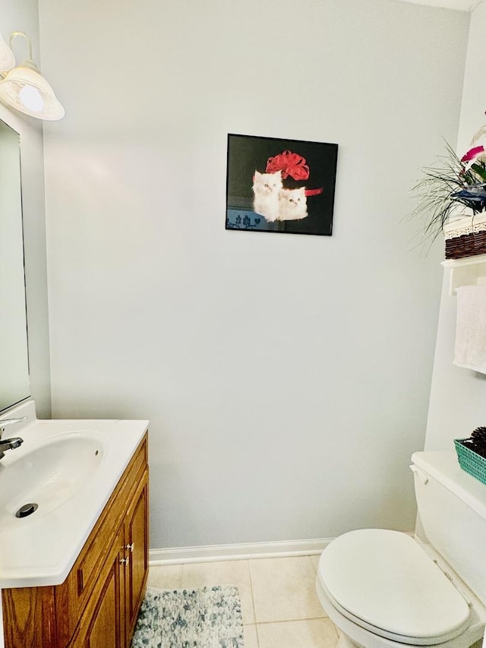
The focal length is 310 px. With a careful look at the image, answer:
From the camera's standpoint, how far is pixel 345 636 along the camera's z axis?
1172 mm

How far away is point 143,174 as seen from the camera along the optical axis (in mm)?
1405

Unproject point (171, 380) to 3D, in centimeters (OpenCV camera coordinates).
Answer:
(-35, 27, 152)

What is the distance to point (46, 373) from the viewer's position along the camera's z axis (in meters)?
1.42

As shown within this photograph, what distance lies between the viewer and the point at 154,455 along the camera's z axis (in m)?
1.55

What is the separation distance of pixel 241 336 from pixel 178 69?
1.22 metres

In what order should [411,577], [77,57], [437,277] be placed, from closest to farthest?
[411,577] → [77,57] → [437,277]

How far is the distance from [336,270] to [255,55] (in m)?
1.04

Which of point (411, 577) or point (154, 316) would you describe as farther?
point (154, 316)

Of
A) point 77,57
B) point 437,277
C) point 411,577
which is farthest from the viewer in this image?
point 437,277

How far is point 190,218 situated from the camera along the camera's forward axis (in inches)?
57.0

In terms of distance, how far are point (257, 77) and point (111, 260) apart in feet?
3.50

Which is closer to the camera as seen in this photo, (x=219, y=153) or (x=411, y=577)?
(x=411, y=577)

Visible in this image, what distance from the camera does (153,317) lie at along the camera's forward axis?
1475 mm

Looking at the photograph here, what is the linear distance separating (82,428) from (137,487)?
315mm

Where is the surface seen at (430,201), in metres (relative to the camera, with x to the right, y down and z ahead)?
(0.94, -0.61, 1.56)

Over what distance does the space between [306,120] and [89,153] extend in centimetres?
100

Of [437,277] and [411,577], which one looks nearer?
[411,577]

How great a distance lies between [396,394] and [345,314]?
53 cm

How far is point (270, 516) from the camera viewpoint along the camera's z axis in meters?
1.66

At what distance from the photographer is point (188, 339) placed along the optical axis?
1.51 meters

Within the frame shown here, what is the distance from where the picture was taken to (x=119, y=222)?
142 centimetres

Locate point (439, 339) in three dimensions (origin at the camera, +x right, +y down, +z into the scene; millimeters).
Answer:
(1032, 84, 1639)
